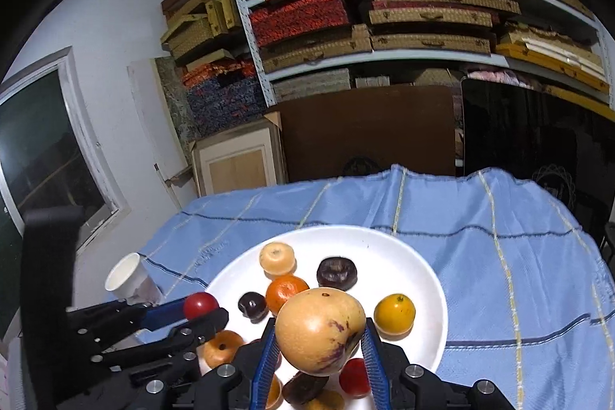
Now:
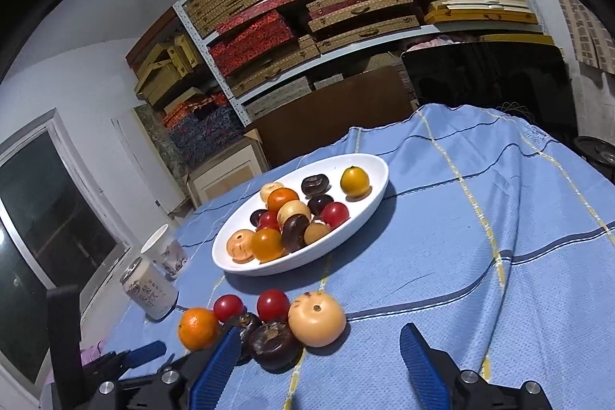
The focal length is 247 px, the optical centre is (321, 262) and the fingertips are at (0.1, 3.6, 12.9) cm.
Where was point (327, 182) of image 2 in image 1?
[355, 274]
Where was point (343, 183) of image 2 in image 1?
[380, 317]
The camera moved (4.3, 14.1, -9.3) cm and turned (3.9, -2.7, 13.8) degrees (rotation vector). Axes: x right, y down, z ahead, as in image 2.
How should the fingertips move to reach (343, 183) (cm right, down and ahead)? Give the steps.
In image 1: (380, 317)
Lens distortion: small
With the camera's turn undone = (380, 317) rotated by (-3.9, 2.7, -13.8) degrees = (407, 318)
Parallax in y = 318 - 183 = 135 px
Pixels from centre = 318 - 262 = 56 px
Depth = (focal length * move down - pixels from centre * move ahead) / parallax = (247 * 14.1 - 56 * (-9.3)) / 135 = (3482.7 - (-520.8)) / 135 = 4003.5 / 135 = 29.7 cm
Right of the camera ~ 2.8 cm
Down from the camera ~ -9.9 cm
From the fingertips = (right, down, depth) - fingertips = (2.8, -9.9, 29.7) - (0.1, 3.6, 12.9) = (2.7, -13.5, 16.8) cm
Between the fingers? no
